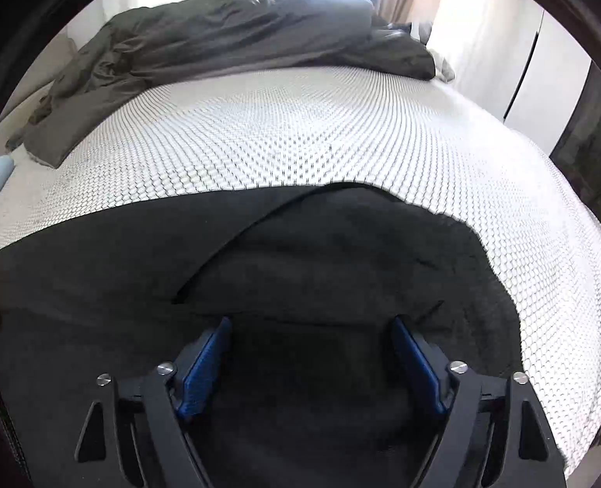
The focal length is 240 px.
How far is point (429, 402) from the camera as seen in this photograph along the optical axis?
60 millimetres

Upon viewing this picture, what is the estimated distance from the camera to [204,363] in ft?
0.261

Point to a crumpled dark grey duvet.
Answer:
(232, 42)

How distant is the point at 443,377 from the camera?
6.3cm

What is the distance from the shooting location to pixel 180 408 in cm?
5.4

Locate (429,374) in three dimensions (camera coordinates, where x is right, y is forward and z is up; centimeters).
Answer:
(4.6, 6.7, -4.7)

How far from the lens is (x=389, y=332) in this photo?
0.110 m

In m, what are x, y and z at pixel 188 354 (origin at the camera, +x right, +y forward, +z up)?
(-0.044, 0.078, -0.042)

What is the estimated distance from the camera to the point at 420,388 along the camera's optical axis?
70 mm

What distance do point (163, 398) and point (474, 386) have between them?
99 mm

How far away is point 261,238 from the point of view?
13.7 centimetres

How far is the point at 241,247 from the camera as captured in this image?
137 millimetres
